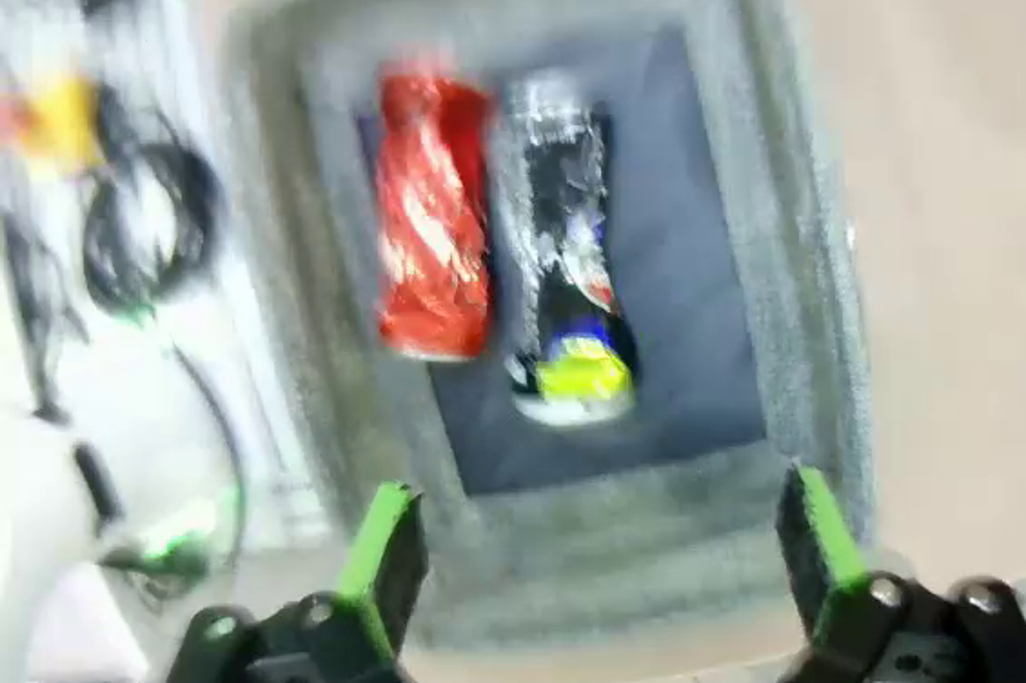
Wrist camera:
To pick up the crushed red can, how wide is it across? 0.045 m.
Let me know the length of the crushed red can. 0.122 m.
